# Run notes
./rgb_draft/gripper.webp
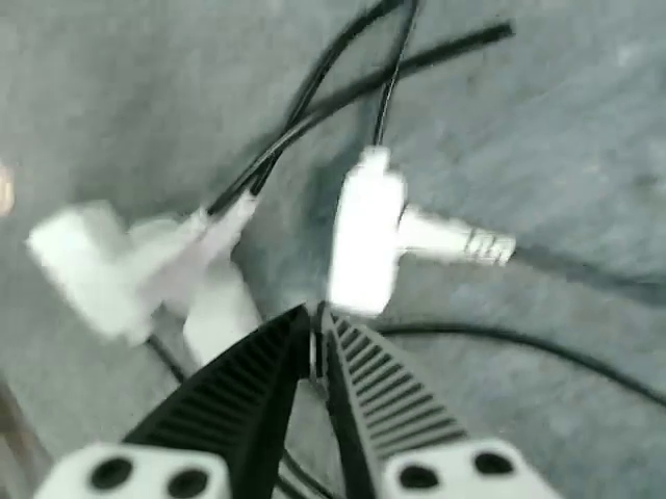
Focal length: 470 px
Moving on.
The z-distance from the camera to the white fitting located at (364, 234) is 155 mm.
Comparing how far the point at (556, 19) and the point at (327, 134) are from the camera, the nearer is the point at (556, 19).
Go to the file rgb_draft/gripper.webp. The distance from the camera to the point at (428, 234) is 154 mm.
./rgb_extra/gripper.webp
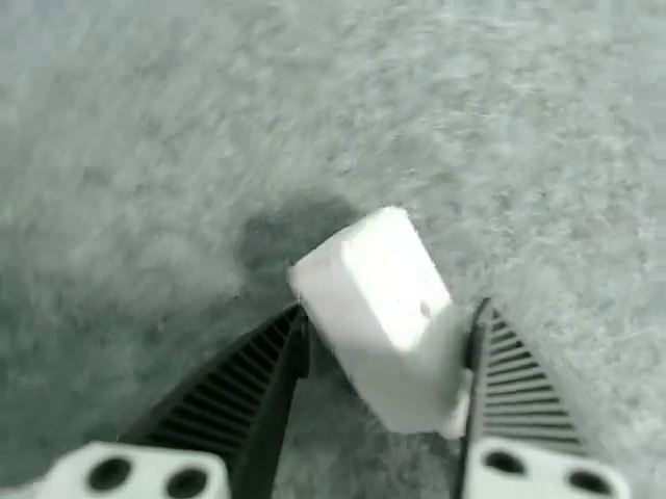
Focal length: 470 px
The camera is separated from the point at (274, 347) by 109 mm.
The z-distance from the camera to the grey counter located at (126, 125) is 125 mm.
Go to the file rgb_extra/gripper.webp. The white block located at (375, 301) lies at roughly 106 mm from the camera.
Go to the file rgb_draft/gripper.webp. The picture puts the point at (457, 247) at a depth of 154 mm.
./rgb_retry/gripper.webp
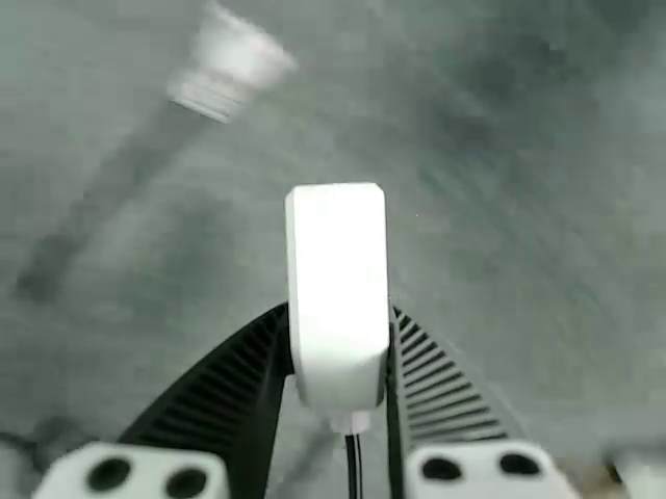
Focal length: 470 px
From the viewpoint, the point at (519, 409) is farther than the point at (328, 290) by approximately 129 mm.
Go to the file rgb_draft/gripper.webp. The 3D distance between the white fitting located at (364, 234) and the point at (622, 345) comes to 95 mm.
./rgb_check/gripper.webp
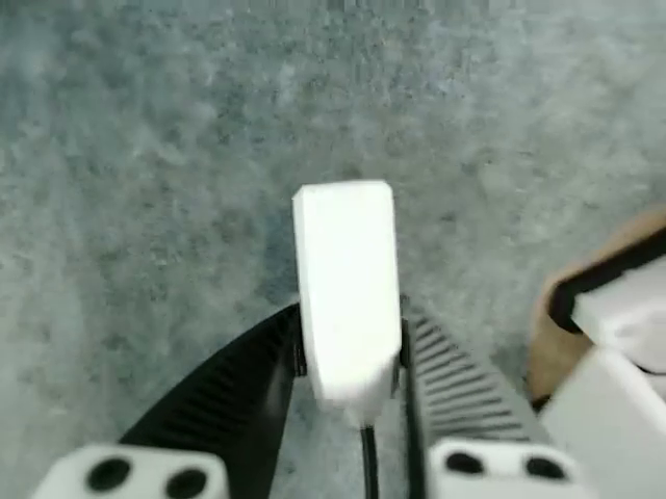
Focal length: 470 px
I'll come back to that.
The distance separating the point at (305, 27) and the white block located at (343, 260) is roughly 56 mm.
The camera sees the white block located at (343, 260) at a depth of 108 mm.
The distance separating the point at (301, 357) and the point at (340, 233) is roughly 36 mm.
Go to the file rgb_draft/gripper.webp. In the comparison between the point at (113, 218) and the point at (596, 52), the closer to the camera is the point at (596, 52).
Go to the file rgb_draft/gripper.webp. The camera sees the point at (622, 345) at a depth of 160 mm.
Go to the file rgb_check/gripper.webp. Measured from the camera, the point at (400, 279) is 145 mm away.
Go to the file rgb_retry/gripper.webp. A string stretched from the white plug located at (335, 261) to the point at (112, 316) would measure 166 mm.
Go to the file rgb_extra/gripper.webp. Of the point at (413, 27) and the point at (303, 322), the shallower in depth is the point at (303, 322).
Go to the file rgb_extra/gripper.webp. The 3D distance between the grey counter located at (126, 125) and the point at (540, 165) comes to 118 mm.
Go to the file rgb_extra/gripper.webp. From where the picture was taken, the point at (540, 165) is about 140 mm away.
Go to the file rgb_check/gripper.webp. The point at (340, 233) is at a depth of 108 mm.
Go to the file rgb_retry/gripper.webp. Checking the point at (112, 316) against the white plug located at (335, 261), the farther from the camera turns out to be the point at (112, 316).
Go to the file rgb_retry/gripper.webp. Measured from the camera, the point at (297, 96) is 188 mm away.
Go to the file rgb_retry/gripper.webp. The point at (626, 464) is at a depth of 243 mm.
